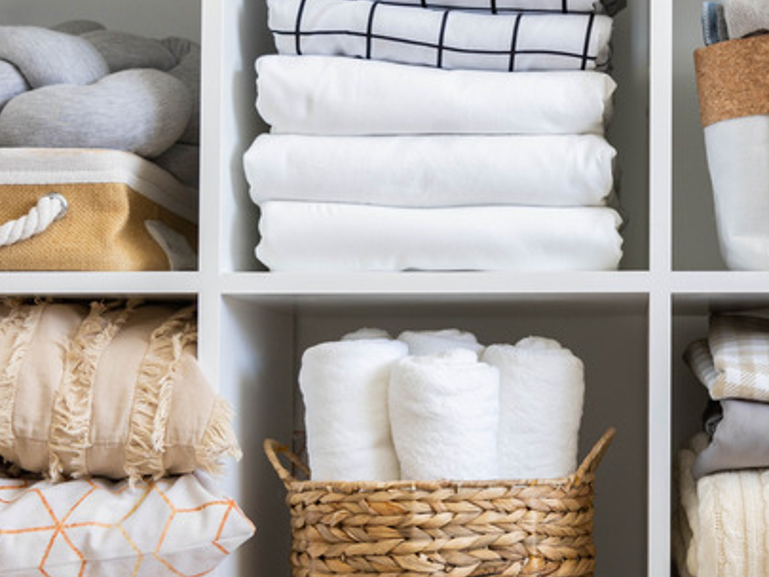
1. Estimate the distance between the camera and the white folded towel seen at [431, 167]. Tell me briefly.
Somewhere near 1.58 m.
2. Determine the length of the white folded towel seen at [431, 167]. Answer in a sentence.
I'd put the white folded towel seen at [431, 167] at 0.29 m.
